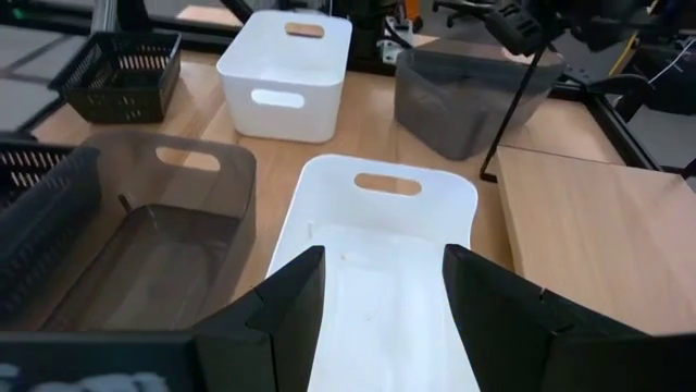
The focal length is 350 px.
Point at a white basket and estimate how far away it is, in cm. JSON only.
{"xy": [281, 70], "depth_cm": 51.6}
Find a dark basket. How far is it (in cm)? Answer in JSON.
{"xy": [116, 80], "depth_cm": 47.6}
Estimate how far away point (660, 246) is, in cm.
28.6
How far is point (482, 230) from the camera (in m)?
0.342
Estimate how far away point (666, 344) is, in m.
0.039
